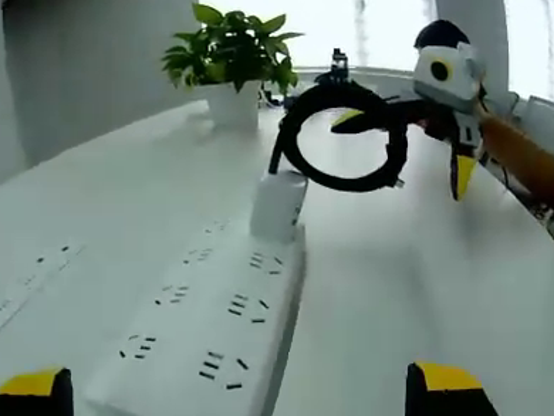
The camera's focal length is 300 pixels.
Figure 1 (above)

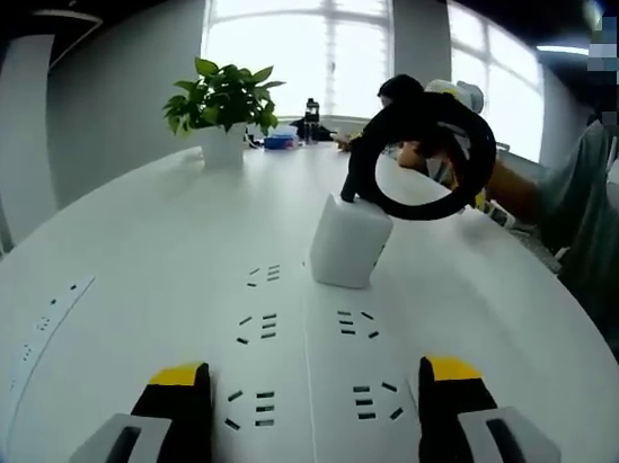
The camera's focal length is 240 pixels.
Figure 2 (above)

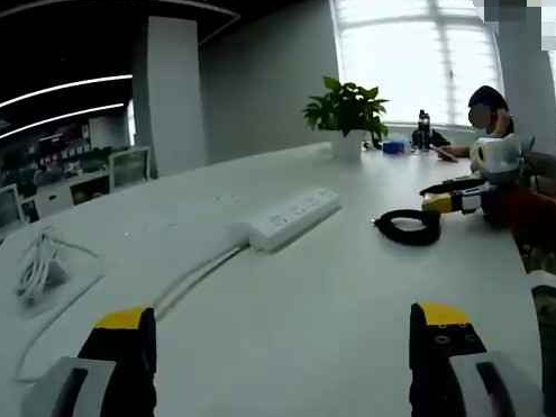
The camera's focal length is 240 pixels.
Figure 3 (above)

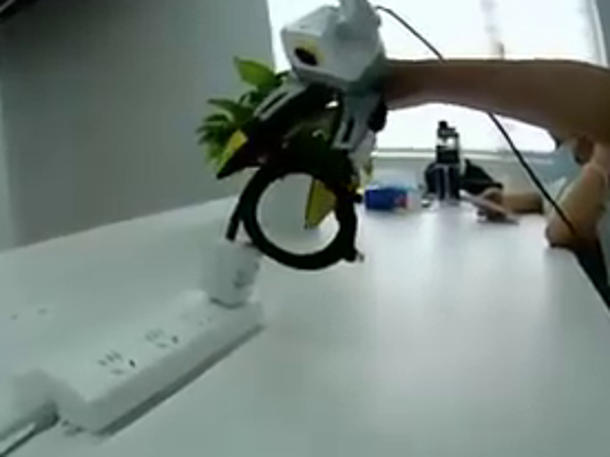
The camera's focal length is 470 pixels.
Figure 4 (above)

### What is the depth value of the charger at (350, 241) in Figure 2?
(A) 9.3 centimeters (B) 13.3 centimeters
B

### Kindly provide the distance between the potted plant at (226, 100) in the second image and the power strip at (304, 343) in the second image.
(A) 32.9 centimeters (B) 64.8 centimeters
B

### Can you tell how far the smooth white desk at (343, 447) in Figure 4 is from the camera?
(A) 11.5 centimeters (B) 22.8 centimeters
B

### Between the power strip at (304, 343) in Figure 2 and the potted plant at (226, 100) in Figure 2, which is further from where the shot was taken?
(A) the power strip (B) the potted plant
B

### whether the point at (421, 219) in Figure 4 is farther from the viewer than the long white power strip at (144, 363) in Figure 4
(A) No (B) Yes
B

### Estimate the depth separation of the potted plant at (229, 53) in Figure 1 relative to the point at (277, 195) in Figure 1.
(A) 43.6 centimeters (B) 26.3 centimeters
A

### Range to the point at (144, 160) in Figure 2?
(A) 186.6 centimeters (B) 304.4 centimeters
A

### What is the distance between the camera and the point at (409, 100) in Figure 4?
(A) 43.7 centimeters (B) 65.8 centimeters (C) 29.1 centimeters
A

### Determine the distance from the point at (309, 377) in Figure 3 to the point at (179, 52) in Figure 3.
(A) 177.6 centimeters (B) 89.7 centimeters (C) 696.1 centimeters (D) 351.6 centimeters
D

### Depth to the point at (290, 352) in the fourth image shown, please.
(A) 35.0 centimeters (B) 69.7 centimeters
A

